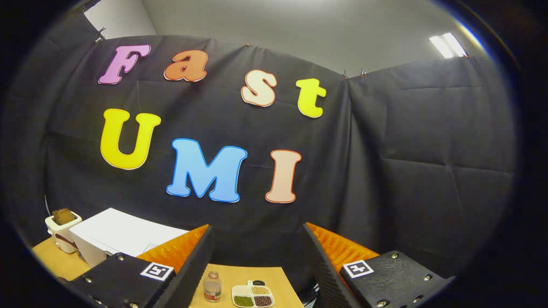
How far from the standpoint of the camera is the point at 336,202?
80.2cm

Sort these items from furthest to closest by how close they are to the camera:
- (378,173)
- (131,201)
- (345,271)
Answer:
(378,173) → (131,201) → (345,271)

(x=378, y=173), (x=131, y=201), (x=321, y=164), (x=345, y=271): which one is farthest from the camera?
(x=321, y=164)

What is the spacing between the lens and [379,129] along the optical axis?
2.346 ft

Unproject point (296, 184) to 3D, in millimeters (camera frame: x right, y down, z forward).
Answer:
(103, 156, 765)

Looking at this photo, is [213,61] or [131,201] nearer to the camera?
[131,201]

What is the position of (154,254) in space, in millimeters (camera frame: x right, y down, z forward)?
(-77, 77, 76)

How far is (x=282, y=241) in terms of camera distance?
0.704 metres

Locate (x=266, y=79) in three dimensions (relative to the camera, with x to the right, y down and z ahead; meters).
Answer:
(-0.030, -0.443, 0.833)

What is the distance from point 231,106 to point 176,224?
2.038ft

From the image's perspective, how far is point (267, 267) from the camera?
666mm

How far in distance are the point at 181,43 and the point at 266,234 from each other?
3.906 ft

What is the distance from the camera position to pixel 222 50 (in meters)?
0.762

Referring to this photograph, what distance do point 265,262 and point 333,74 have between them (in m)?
1.314

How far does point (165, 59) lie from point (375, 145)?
1127 millimetres

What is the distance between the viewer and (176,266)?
0.231 feet

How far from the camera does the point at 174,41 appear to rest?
2.127ft

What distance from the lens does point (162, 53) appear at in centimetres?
61.7

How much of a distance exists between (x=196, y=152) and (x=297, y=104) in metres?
0.565

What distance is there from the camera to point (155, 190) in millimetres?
557

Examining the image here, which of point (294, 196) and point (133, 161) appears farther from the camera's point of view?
point (294, 196)

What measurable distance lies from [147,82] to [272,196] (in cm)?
82.2

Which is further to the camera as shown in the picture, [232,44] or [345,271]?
[232,44]
